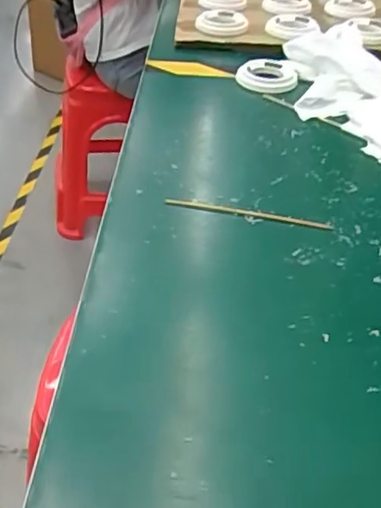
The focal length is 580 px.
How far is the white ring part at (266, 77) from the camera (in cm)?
72.7
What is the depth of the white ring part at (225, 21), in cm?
83.0
